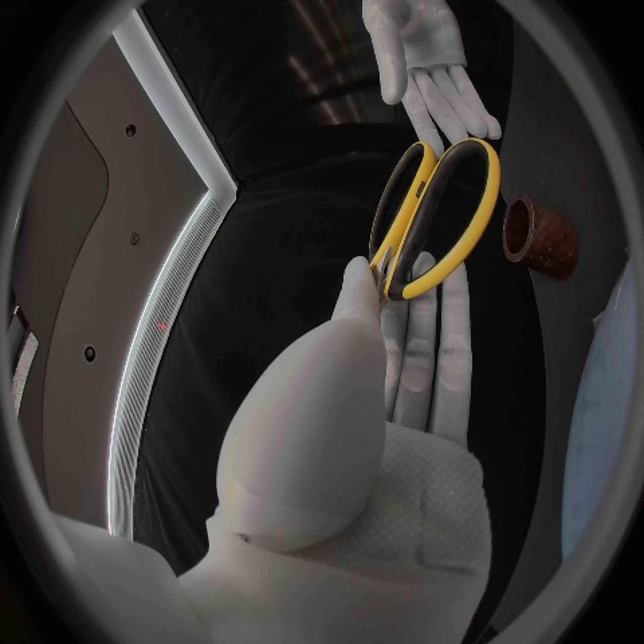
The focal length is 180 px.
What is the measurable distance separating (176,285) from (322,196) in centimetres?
108.1

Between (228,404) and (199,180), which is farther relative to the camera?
(199,180)

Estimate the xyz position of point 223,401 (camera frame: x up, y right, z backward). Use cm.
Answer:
(-28.0, -44.0, -70.6)

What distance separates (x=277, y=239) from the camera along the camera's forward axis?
36.82 inches

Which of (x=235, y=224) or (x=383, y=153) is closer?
(x=383, y=153)

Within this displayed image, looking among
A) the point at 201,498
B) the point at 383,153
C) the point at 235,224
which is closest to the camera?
the point at 201,498

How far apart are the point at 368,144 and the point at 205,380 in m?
1.307

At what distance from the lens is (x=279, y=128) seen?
83.9cm

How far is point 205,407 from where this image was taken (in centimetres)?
72.6

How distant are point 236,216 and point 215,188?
27.6 cm

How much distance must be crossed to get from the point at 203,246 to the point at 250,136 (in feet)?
2.354

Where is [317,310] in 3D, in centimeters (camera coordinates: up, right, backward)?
(3.7, -2.4, -70.6)

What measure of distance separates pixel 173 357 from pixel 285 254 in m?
0.883

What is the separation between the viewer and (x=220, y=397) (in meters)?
0.717

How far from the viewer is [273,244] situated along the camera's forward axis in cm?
93.1

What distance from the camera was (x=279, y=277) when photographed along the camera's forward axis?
0.834 meters

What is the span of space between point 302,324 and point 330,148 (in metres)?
0.832

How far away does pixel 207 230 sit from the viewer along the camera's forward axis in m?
1.155

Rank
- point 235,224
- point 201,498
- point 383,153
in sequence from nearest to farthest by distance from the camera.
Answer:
point 201,498
point 383,153
point 235,224

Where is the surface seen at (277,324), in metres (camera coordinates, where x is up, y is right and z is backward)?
(-0.005, -0.194, -0.749)

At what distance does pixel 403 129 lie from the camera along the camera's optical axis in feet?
2.257

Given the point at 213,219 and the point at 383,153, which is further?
the point at 213,219

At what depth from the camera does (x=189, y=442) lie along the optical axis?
0.687m
